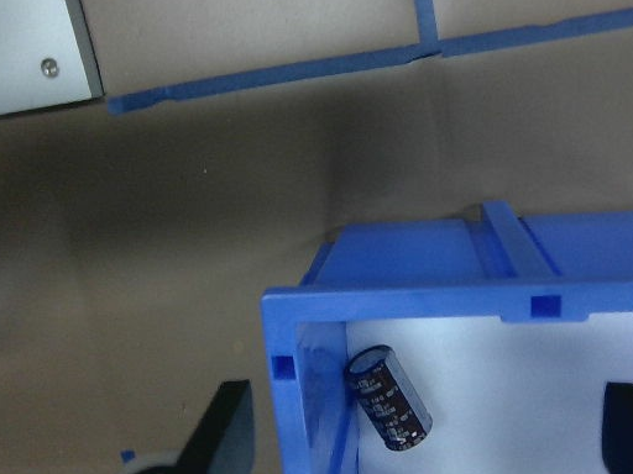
Input: how long the dark cylinder at (385, 393) is? Tell me briefly.
Output: Maybe 5.7 centimeters.
Input: Find the depth of the dark cylinder at (385, 393). Tell me briefly.
Output: Around 30.2 centimeters.
Input: How much is the width of the dark cylinder at (385, 393)? Tell me briefly.
Output: 2.8 centimeters or so.
